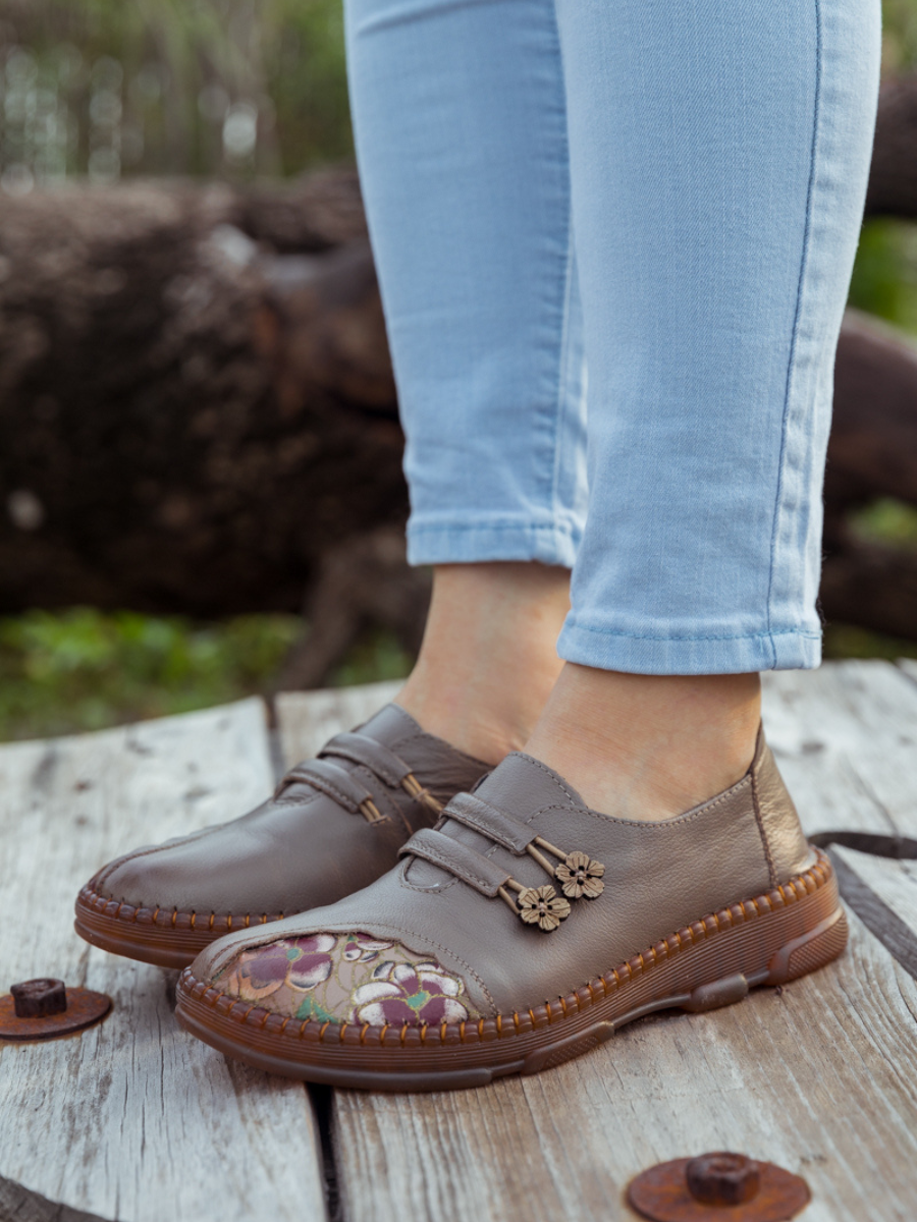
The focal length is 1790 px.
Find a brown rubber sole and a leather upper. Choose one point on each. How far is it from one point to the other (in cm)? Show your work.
Brown rubber sole: at (557, 1022), depth ≈ 63.1 cm
Leather upper: at (593, 928), depth ≈ 64.4 cm
Gap across the image ≈ 3.4 cm
Depth gap = 64.4 - 63.1 = 1.3 cm
Straight-line distance = √(gap across the image² + depth gap²) = √(3.4² + 1.3²) = 3.6 cm
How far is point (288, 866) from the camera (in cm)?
69.5
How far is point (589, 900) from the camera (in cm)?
64.6
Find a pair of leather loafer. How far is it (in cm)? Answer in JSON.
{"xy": [463, 912], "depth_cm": 63.5}
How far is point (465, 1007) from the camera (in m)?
0.617
